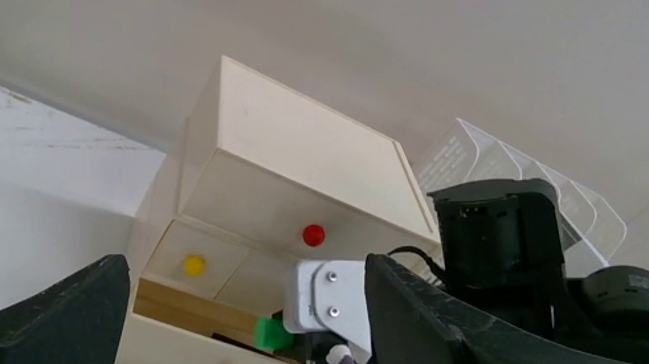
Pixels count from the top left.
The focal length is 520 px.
Question: Depth estimate for the green cap near (269, 332), please. In inches, please. Just the number.
Answer: 16.9

Question: Which way is the green cap near (269, 332) from the fingertips, left or right, and how far, in inches? Just the number. Use signs: + is right.
Answer: 0.4

